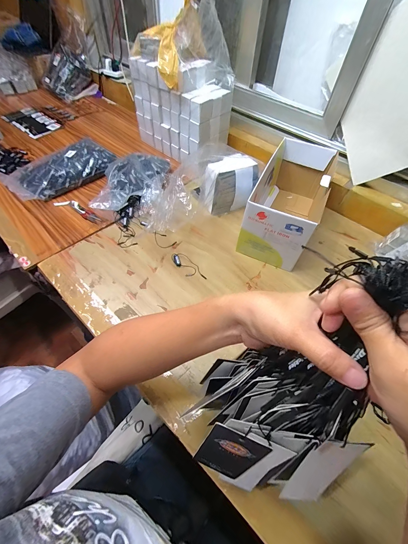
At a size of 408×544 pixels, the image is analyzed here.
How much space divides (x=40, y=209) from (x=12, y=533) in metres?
0.62

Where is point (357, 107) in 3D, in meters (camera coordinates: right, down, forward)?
(0.341, -0.364, 0.535)

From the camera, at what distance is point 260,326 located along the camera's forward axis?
0.18 meters

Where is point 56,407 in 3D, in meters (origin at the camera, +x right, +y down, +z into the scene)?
(-0.136, 0.124, 0.222)

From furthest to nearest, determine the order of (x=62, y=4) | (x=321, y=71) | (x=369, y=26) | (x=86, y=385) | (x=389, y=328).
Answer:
(x=62, y=4) → (x=321, y=71) → (x=369, y=26) → (x=86, y=385) → (x=389, y=328)

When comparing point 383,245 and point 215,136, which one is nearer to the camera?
point 383,245

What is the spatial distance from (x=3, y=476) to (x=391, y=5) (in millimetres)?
823

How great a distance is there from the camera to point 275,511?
0.29 metres

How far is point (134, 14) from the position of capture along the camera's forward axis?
0.90m

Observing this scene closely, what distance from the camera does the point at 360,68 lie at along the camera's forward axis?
49.7 centimetres

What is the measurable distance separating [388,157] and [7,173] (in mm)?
967

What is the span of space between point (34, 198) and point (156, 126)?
0.40m

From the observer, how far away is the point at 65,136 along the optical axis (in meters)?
0.84

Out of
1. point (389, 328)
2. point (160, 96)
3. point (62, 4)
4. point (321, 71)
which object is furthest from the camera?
point (62, 4)

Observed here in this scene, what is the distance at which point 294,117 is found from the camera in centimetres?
63.8

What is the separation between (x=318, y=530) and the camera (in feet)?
0.93

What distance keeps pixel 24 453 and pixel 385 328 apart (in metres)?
0.27

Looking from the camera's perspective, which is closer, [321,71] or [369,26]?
[369,26]

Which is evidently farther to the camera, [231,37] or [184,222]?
[231,37]

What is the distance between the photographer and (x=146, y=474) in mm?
437

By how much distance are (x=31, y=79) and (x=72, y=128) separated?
458 mm

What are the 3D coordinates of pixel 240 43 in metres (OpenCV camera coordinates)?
(0.100, -0.622, 0.656)

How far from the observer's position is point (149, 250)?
51.7 cm
